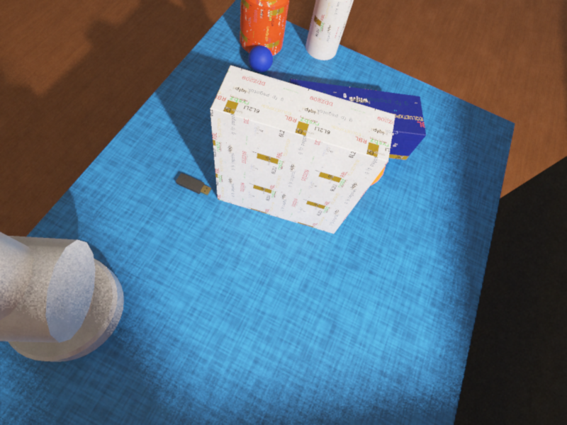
Q1. What distance separates the point at x=79, y=285 from the camera? Answer in mm. Digits only.
A1. 329

Q2. What distance separates the plug @ x=193, y=184 from the camera? Answer in mm. Digits only.
A2. 504

Q3. What distance separates the box @ x=295, y=149 from the camera? Answer in mm. Digits only.
A3. 352

Q4. What distance separates the ball @ x=260, y=59 from the camera? Answer in mm. Digits only.
A4. 585

Q5. What distance separates the point at x=513, y=208 from the camera? Answer in mm. Digits only.
A5. 767

